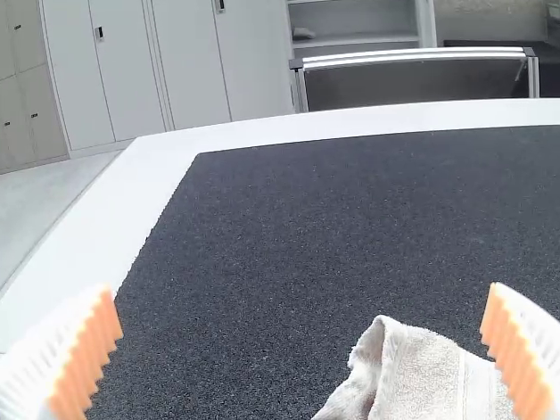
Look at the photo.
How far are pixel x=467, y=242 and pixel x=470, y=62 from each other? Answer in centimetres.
roughly 104.1 centimetres
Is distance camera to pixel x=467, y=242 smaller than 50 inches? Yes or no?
yes
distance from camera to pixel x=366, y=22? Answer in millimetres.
roughly 3476 millimetres
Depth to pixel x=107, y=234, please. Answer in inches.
roughly 25.7 inches
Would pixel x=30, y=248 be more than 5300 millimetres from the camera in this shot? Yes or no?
no
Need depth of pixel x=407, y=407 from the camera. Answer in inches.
roughly 10.8 inches
